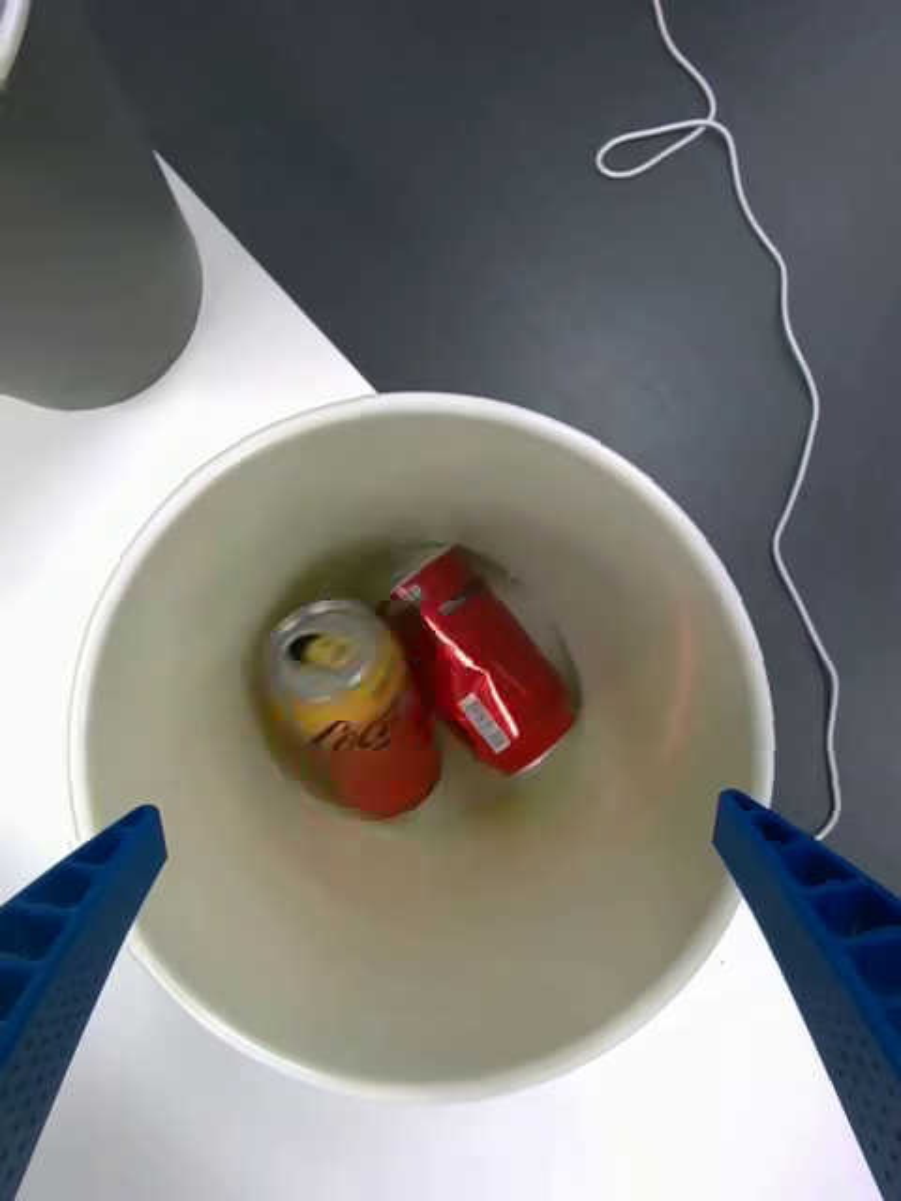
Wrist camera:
Does the crushed red can at 477,663 measure wider than 40 millimeters across? -> yes
Along whichever side is longest, how long is the crushed red can at 477,663, in millimeters? Answer in a sentence. -> In the real world, the longest dimension of the crushed red can at 477,663 is about 118 millimeters.
